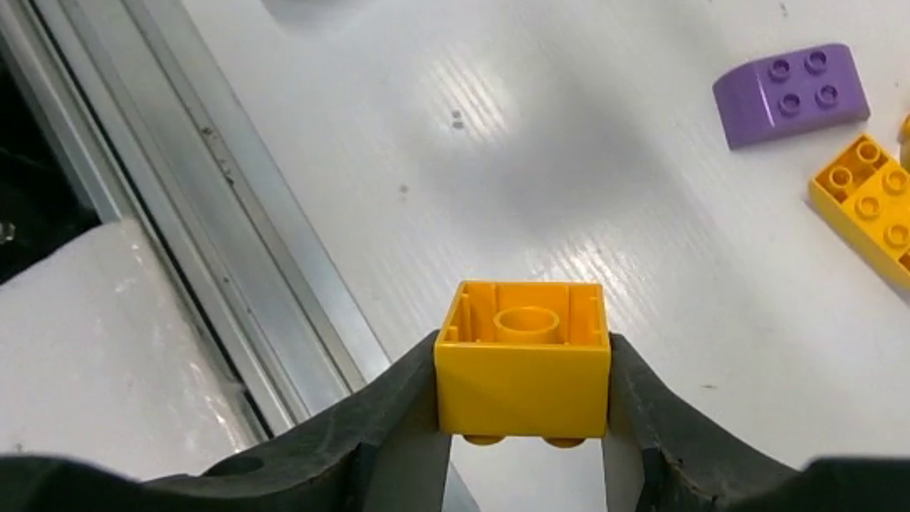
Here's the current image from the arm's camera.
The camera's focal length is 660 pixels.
Query: camera frame: the location of the yellow brick @ (897, 225) relative to the purple brick @ (803, 91), as left/right, up/down, forward/back distances? Use millimetres. A rough figure will do.
Result: 32 right, then 58 down, then 15 back
Query: At a 80mm opening, is the purple brick @ (803, 91) too wide for the gripper fingers? Return a boolean.
Result: False
